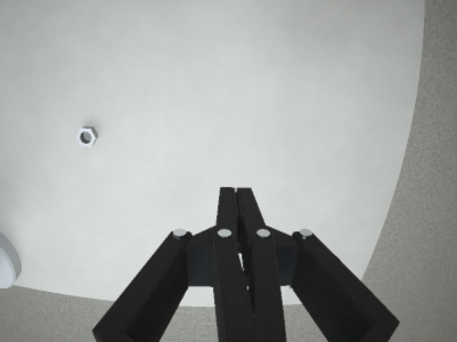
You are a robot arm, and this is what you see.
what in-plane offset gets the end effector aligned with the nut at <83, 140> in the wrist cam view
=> 124 mm to the left, 6 mm up
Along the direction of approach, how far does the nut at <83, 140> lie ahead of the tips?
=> 100 mm
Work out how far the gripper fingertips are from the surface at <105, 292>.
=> 248 mm
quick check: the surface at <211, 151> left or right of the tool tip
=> left
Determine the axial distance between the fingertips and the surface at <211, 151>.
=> 111 mm
